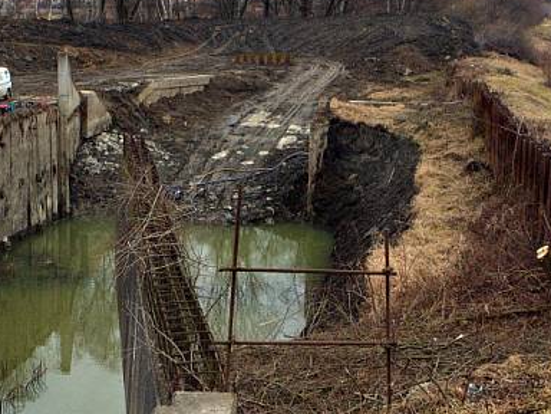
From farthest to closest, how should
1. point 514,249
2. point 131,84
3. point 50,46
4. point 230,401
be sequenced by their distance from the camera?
point 50,46
point 131,84
point 514,249
point 230,401

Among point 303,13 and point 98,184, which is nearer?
point 98,184

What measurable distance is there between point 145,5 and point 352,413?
72.1 m

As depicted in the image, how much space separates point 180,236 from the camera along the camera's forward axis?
14557 mm

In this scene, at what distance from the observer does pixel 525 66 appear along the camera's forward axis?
170ft

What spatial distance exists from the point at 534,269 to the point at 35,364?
10868 mm

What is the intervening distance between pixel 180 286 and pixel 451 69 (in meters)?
35.7

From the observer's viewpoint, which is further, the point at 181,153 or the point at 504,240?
the point at 181,153

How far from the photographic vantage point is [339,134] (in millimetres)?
34231

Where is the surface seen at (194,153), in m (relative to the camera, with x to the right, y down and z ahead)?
(-3.35, -2.22, 34.34)

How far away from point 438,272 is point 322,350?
13.8 feet

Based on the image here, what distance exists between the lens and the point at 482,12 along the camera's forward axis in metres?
75.3

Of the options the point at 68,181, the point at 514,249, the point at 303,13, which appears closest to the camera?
the point at 514,249

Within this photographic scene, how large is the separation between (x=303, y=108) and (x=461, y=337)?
91.7 ft

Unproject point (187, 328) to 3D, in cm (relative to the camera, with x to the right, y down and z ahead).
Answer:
(-127, 173, 1201)

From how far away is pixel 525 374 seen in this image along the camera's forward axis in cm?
919

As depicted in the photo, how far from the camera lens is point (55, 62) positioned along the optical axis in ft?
146

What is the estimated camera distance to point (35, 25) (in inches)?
1960

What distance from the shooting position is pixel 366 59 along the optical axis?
168 feet

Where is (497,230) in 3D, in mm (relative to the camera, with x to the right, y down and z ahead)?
(4336, 448, 17218)

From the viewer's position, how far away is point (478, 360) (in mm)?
10979

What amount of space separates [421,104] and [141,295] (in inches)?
1027
